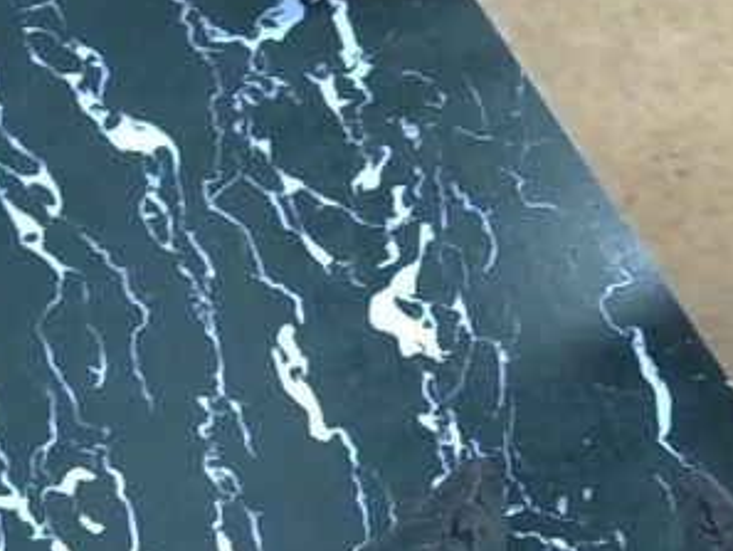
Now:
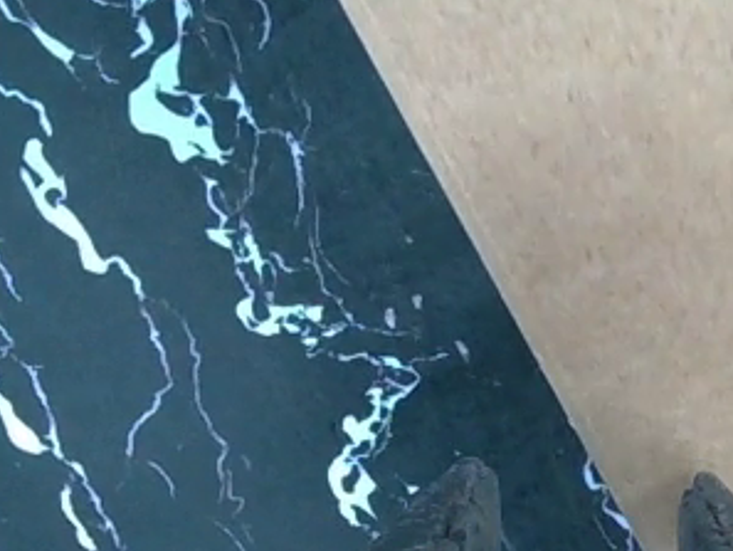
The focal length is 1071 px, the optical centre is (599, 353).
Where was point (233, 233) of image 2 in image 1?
[440, 419]
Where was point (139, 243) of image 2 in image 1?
[360, 419]
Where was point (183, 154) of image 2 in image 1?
[409, 350]
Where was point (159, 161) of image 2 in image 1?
[387, 354]
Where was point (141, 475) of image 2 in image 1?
out of view
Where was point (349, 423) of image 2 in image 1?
out of view
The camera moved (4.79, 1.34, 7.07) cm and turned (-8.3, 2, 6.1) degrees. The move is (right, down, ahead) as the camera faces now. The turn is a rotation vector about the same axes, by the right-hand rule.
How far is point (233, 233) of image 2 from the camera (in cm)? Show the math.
Match in image 1: (440, 419)
Lens distortion: small
Corrected for the turn = (440, 419) rotated by (8.3, -2, -6.1) degrees = (401, 282)
Parallax in x = 401 − 233 = 168 px
Pixels from centre = 401 − 599 = -198 px
Depth = (focal length × move right − pixels from centre × move ahead) / parallax = (1071 × 4.79 − (-198) × 7.07) / 168 = (5130.09 − (-1399.86)) / 168 = 6529.95 / 168 = 38.9 cm
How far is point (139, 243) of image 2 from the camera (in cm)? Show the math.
Match in image 1: (360, 419)
Lens distortion: small
Corrected for the turn = (360, 419) rotated by (8.3, -2, -6.1) degrees = (321, 291)
Parallax in x = 321 − 139 = 182 px
Pixels from centre = 321 − 599 = -278 px
Depth = (focal length × move right − pixels from centre × move ahead) / parallax = (1071 × 4.79 − (-278) × 7.07) / 182 = (5130.09 − (-1965.46)) / 182 = 7095.55 / 182 = 39.0 cm
